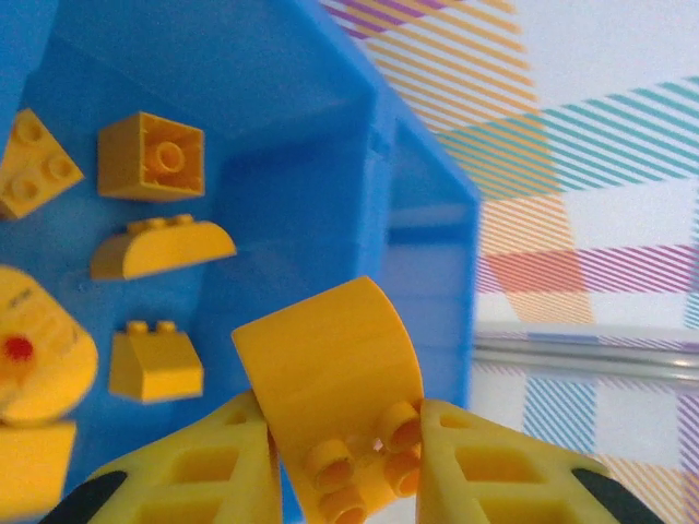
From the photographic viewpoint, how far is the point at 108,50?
0.19m

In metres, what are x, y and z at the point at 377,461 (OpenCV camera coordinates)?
(0.007, 0.040, 0.086)

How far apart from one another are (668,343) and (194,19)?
0.60 m

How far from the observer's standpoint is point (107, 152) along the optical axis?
196 millimetres

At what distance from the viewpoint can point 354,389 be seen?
0.265 ft

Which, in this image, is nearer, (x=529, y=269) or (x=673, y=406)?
(x=529, y=269)

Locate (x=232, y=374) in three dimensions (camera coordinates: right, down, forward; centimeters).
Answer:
(-5.7, 5.7, 21.8)

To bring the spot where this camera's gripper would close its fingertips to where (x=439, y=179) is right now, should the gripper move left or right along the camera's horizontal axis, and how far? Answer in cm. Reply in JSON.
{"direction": "right", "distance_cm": 6.6}

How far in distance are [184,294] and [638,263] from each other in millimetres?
396

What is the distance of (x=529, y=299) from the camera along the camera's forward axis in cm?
51.5

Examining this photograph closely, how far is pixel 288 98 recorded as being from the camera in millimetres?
210

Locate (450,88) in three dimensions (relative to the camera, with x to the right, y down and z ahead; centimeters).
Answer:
(7.1, -11.6, 28.4)

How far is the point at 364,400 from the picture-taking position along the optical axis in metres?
0.08

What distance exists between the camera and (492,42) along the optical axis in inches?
9.76

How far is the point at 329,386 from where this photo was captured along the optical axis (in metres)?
0.08

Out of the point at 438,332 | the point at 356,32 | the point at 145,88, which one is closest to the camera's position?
the point at 145,88

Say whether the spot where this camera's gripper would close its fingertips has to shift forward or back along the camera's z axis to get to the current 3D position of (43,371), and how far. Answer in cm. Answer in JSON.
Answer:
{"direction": "forward", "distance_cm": 6.4}

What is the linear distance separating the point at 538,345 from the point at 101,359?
56.7 centimetres

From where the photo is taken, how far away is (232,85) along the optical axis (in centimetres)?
20.7

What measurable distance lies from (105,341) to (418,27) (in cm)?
24.3

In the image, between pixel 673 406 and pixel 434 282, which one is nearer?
pixel 434 282

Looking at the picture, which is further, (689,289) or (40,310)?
(689,289)

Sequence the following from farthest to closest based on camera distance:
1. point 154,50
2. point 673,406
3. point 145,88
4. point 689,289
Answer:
point 673,406
point 689,289
point 145,88
point 154,50

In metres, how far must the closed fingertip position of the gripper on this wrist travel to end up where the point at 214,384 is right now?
0.15

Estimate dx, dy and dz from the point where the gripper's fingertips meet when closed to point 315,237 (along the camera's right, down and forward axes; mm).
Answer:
(-14, -48, 115)

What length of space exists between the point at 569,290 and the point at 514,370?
0.696ft
